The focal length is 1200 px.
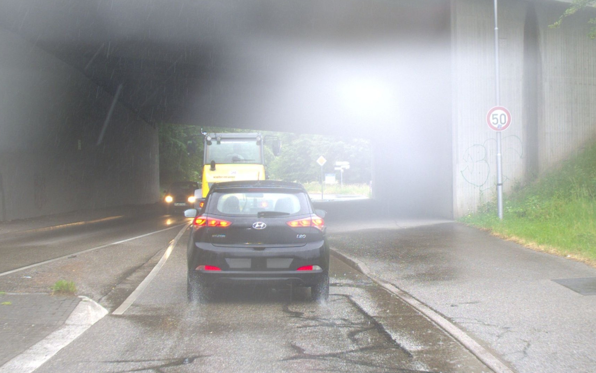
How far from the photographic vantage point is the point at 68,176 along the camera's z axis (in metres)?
46.9

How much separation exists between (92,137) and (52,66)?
762 cm

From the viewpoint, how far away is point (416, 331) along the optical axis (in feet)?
39.0

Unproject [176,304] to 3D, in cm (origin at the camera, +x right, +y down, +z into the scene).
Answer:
(-143, 137, 1413)

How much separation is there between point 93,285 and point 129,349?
235 inches

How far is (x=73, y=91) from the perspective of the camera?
48.2 m

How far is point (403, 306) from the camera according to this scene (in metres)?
13.7

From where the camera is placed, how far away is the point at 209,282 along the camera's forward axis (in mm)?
13604

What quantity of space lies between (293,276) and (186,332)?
2248mm

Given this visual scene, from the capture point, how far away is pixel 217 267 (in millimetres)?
13777

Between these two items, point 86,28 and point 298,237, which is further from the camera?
point 86,28

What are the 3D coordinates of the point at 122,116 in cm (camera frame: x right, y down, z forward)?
(-871, -346, 5974)

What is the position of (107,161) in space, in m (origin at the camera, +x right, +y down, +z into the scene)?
(-8.70, -1.15, 55.00)

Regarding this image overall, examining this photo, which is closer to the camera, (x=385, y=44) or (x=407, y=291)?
(x=407, y=291)

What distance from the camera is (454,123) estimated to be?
120ft

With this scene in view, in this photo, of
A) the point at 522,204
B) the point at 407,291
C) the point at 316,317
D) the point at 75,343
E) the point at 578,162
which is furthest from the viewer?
the point at 578,162

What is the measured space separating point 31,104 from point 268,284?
29091mm

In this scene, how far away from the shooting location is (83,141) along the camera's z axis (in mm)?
49872

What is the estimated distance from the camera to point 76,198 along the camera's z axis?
48.3 metres

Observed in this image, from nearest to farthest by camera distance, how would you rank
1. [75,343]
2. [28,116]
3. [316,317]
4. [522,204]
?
1. [75,343]
2. [316,317]
3. [522,204]
4. [28,116]

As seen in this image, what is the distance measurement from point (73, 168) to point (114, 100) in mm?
10205

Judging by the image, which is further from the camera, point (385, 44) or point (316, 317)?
point (385, 44)

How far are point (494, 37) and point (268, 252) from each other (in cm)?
2228
